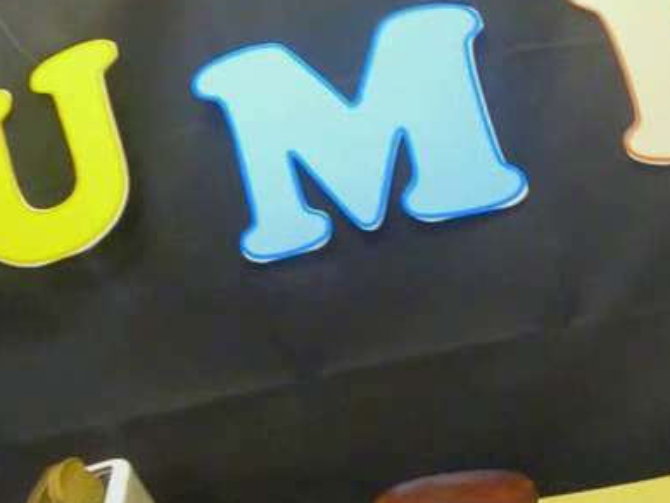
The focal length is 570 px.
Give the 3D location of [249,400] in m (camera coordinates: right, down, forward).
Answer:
(-0.110, 0.207, 0.667)

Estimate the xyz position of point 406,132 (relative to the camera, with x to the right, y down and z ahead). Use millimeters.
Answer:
(77, -155, 610)

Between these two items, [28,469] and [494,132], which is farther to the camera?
[28,469]

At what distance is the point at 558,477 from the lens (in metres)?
0.621

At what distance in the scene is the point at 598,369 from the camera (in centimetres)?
59.7

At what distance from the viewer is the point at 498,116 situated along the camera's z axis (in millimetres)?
592

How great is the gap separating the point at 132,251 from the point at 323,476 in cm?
41.0

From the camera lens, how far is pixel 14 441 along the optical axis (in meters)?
0.706

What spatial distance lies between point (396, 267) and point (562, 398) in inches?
10.70

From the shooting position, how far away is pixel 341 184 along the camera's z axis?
62.5cm

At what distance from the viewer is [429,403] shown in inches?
25.15

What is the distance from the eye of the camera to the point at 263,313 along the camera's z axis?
0.651 meters

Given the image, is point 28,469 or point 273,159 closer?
point 273,159

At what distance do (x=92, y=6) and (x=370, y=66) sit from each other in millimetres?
383

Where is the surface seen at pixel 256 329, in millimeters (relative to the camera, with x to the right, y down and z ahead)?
(-94, 103, 653)

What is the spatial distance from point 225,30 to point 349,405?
1.783ft

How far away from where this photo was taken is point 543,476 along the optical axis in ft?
2.050

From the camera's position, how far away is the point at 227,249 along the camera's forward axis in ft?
2.118

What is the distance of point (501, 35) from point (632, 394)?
0.515 metres

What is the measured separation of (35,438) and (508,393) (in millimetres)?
682
